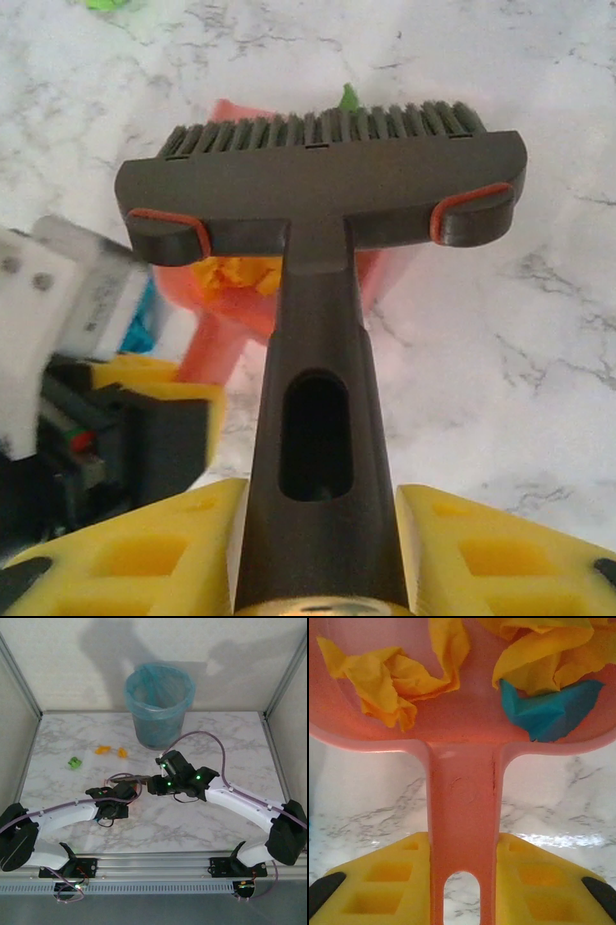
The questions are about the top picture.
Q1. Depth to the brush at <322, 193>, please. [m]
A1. Roughly 0.152 m.

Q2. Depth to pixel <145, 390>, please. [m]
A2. Roughly 0.215 m.

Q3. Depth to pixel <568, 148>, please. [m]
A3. Roughly 0.219 m.

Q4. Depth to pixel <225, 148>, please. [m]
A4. Roughly 0.184 m.

